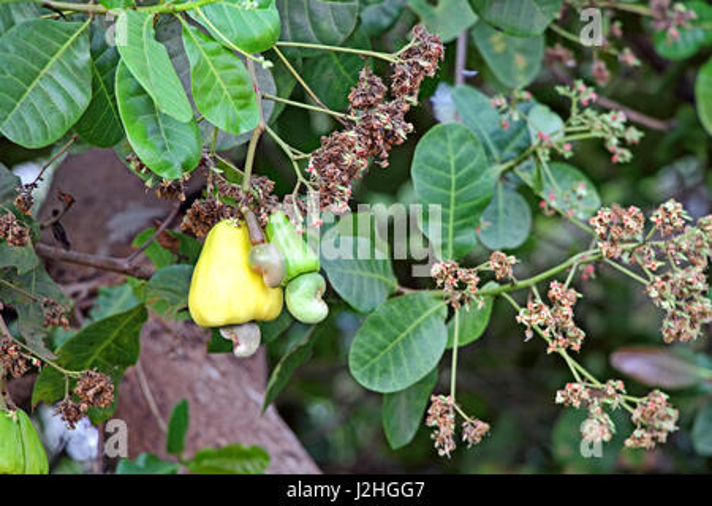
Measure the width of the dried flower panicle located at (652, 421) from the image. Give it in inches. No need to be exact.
~1 inch
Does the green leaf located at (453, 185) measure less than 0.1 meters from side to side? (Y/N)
Y
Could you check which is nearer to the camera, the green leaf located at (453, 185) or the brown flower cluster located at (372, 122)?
the brown flower cluster
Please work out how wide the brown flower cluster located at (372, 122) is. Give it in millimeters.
~40 millimeters
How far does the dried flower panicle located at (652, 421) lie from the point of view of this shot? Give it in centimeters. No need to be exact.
~89 centimeters
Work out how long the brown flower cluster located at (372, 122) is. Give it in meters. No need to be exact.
~0.12 meters
